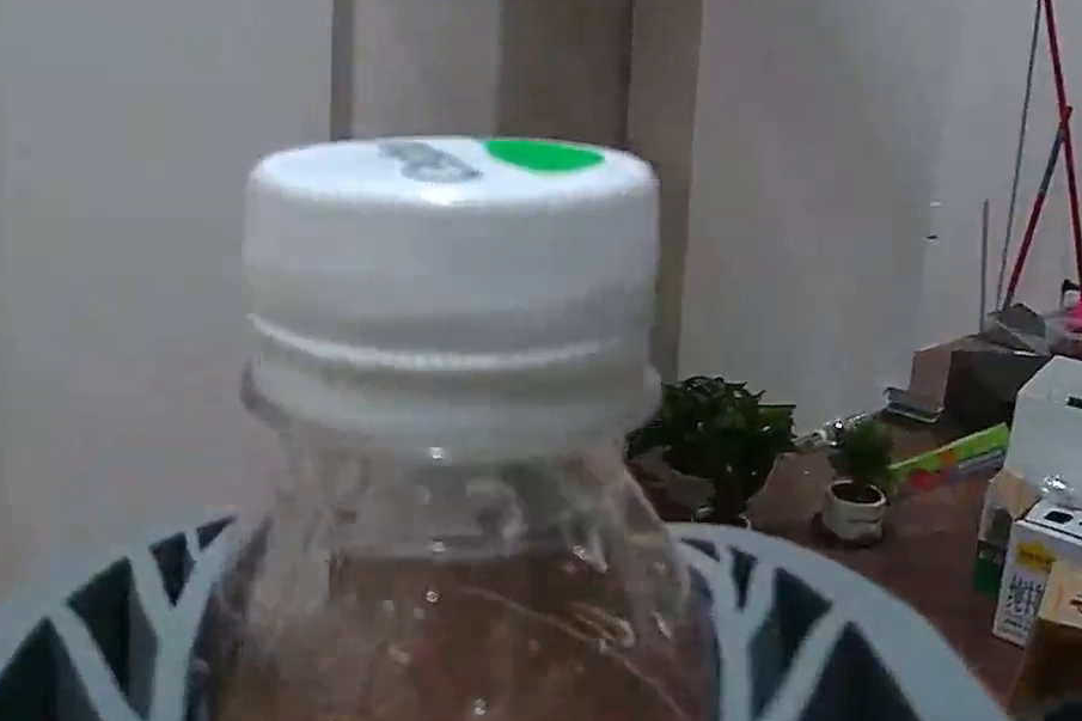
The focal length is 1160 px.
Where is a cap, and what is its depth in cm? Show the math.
Position in the image: (451, 238)
Opposite edges: (242, 295), (657, 303)
Size in pixels = sqrt((657 - 242)^2 + (303 - 295)^2) = 415 px
Actual size ≈ 3.3 cm
Depth = focal length * actual size / size in pixels = 1160 * 3.3 / 415 = 9.2 cm
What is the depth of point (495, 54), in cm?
213.0
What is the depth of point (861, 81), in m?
2.514
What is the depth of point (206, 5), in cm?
156.7
